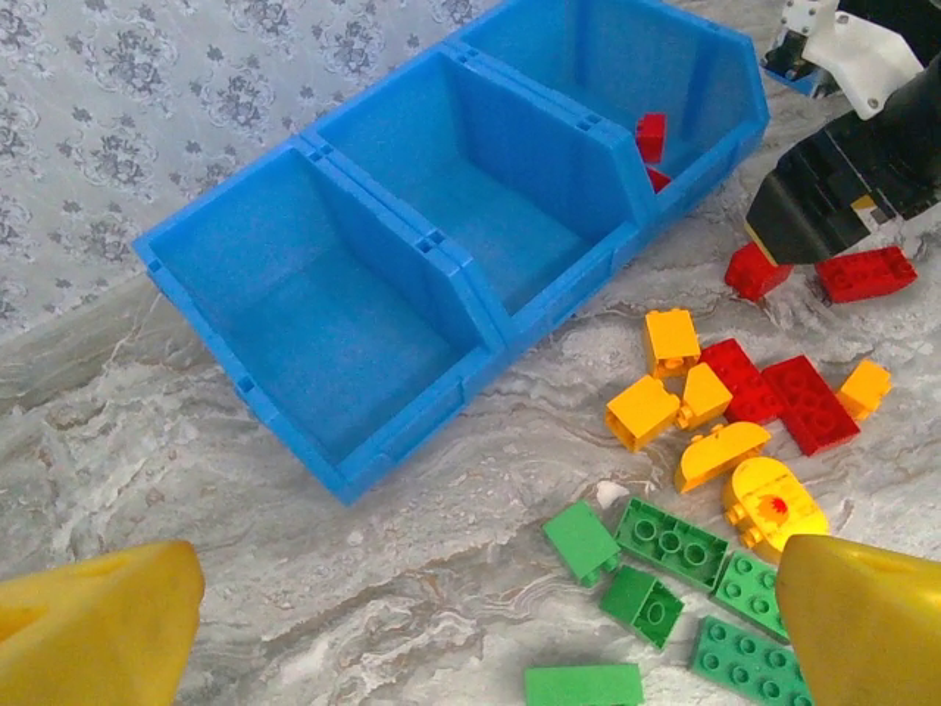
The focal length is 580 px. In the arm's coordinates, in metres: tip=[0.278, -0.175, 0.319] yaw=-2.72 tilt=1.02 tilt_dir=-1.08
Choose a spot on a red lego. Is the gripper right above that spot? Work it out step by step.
Red lego: pixel (815, 418)
Going straight down, the gripper lands at: (546, 679)
Offset right in the picture ~ 0.189 m
Offset up in the picture ~ 0.152 m
Picture right, in the arm's axes = (cos(yaw), sin(yaw)) = (cos(-2.72), sin(-2.72)) = (-0.912, -0.409)
Picture up, in the arm's axes = (-sin(yaw), cos(yaw)) = (0.409, -0.912)
Move = offset right * picture right + offset up * picture up = 0.189 * (-0.912, -0.409) + 0.152 * (0.409, -0.912) = (-0.110, -0.216) m
New position = tip + move = (0.278, -0.175) + (-0.110, -0.216) = (0.168, -0.391) m
Length of the move = sqrt((-0.110)**2 + (-0.216)**2) = 0.242 m
Lined up (within 0.02 m)? 0.242 >= 0.02, so no
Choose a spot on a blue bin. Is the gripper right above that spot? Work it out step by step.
Blue bin: pixel (374, 268)
Going straight down, the gripper lands at: (546, 679)
Offset right in the picture ~ -0.130 m
Offset up in the picture ~ 0.314 m
Picture right, in the arm's axes = (cos(yaw), sin(yaw)) = (cos(-2.72), sin(-2.72)) = (-0.912, -0.409)
Picture up, in the arm's axes = (-sin(yaw), cos(yaw)) = (0.409, -0.912)
Move = offset right * picture right + offset up * picture up = -0.130 * (-0.912, -0.409) + 0.314 * (0.409, -0.912) = (0.247, -0.233) m
New position = tip + move = (0.278, -0.175) + (0.247, -0.233) = (0.525, -0.408) m
Length of the move = sqrt(0.247**2 + (-0.233)**2) = 0.340 m
Lined up (within 0.02 m)? 0.340 >= 0.02, so no
